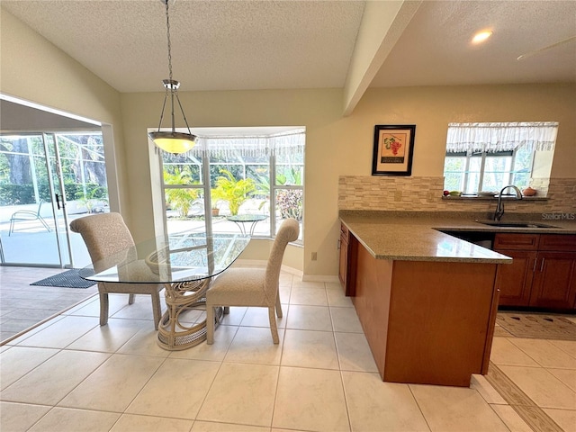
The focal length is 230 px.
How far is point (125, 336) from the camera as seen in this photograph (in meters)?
1.90

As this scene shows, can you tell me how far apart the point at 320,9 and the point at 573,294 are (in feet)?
11.2

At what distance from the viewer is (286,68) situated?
2395mm

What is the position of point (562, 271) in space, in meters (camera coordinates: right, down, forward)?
(2.59, 0.52, 2.17)

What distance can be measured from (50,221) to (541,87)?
20.7 feet

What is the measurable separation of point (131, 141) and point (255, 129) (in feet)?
5.26

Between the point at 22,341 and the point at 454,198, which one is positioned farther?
the point at 454,198

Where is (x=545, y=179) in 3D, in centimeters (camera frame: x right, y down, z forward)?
(292, -41, 261)

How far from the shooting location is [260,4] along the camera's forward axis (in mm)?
1677

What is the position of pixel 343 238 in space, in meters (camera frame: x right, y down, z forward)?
(0.63, 0.25, 2.63)

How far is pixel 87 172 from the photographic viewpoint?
3285 mm

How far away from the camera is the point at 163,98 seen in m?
2.88

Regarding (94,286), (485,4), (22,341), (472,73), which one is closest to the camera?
(485,4)

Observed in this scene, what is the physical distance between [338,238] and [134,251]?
216 centimetres

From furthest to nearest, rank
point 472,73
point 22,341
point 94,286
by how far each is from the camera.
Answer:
1. point 94,286
2. point 472,73
3. point 22,341

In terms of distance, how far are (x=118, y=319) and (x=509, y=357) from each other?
3.23 metres

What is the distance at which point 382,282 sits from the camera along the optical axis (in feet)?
4.99

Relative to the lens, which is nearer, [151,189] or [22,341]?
[22,341]

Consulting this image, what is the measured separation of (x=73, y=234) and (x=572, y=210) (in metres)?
6.36

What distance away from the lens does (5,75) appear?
1755 millimetres

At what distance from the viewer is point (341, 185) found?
9.12 feet

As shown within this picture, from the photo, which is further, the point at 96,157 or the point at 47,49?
the point at 96,157

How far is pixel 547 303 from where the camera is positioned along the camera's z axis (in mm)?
2223
